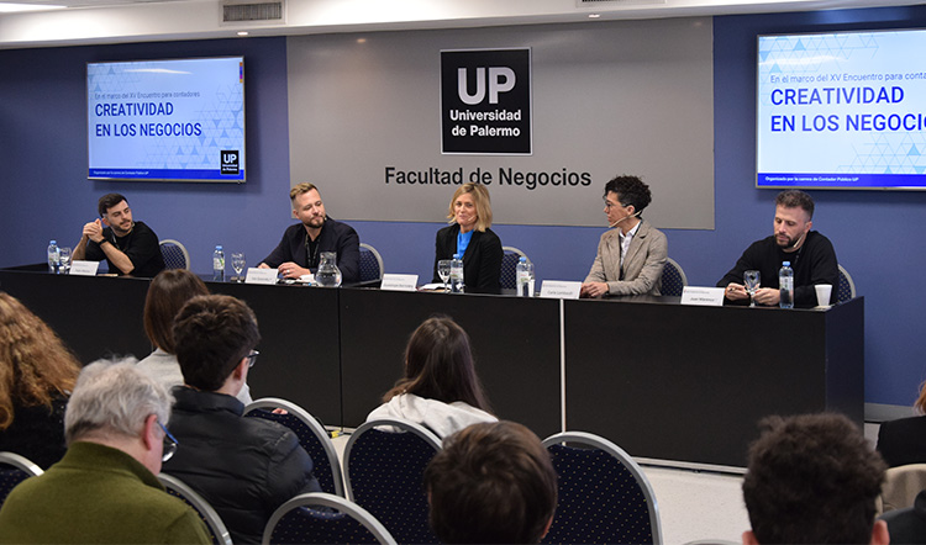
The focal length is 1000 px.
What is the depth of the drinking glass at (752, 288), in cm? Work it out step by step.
Opposite edges: (751, 270), (751, 306)
Real size ≈ 17.0 cm
Size in the image = 306 − 270 = 36 px
Distance = focal length × real size ÷ size in the image = 1000 × 17.0 ÷ 36 = 472.2 cm
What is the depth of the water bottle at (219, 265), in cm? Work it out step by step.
Opposite edges: (218, 244), (219, 281)
Real size ≈ 21.6 cm
Size in the image = √((219 − 218)² + (281 − 244)²) = 37 px
Distance = focal length × real size ÷ size in the image = 1000 × 21.6 ÷ 37 = 583.8 cm
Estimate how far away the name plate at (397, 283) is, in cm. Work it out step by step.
Opposite edges: (381, 281), (417, 283)
Real size ≈ 19.2 cm
Size in the image = √((417 − 381)² + (283 − 281)²) = 36 px
Distance = focal length × real size ÷ size in the image = 1000 × 19.2 ÷ 36 = 533.3 cm
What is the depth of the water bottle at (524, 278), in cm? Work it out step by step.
Opposite edges: (525, 256), (525, 296)
Real size ≈ 20.5 cm
Size in the image = 296 − 256 = 40 px
Distance = focal length × real size ÷ size in the image = 1000 × 20.5 ÷ 40 = 512.5 cm
